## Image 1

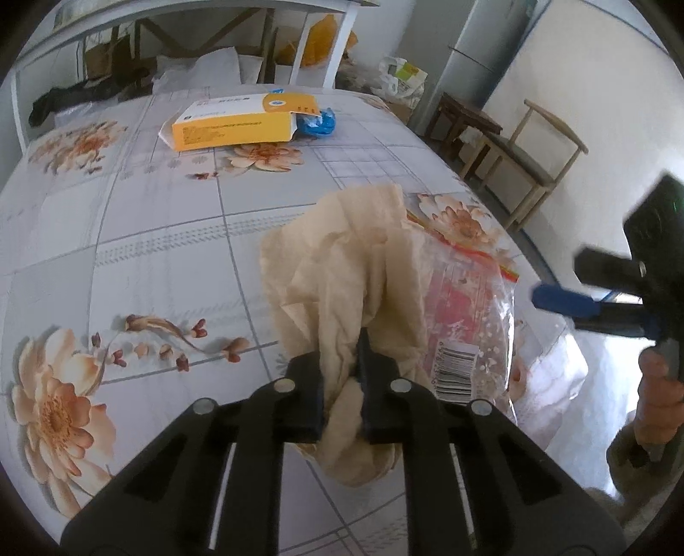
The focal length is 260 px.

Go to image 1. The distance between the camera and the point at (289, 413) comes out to 6.8cm.
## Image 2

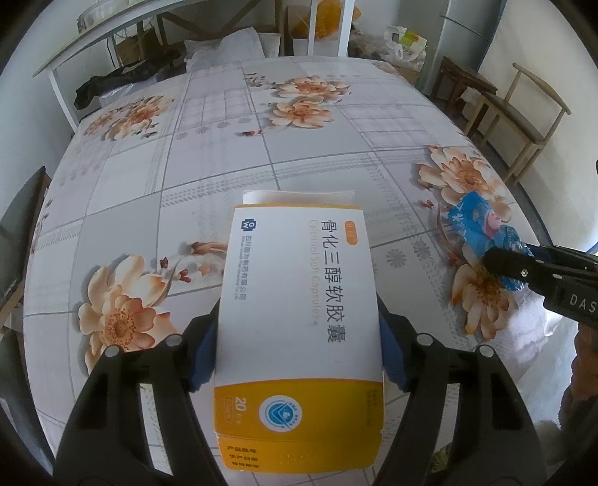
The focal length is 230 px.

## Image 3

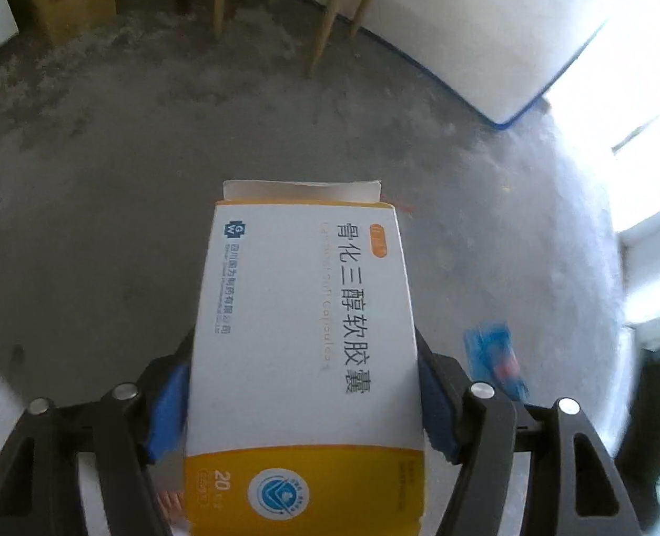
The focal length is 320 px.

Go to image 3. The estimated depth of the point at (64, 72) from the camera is 59.4cm.
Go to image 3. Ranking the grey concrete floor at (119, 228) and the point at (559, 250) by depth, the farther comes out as the point at (559, 250).
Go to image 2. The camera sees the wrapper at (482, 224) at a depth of 13.6cm.
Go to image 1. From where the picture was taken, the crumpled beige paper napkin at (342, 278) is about 11.2cm away.
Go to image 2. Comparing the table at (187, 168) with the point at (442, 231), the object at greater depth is the table at (187, 168).
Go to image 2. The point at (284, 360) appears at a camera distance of 8.0cm.
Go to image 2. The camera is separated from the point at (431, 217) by 16.7cm.
